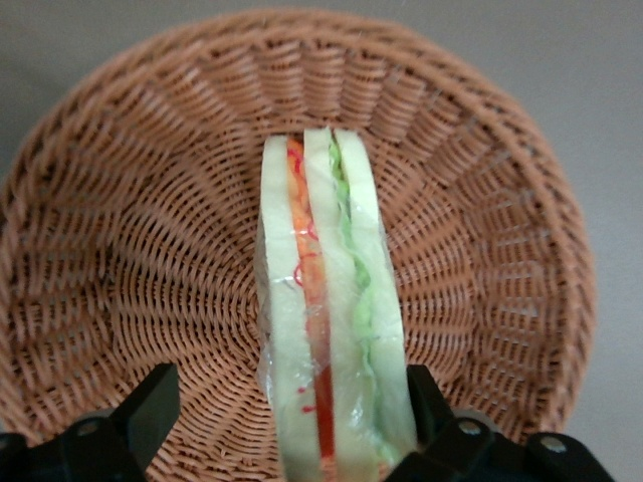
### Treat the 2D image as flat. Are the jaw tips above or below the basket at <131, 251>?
Below.

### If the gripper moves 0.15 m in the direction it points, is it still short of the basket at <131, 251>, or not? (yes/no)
No.

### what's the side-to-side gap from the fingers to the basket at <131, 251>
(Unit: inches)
left by 3.8

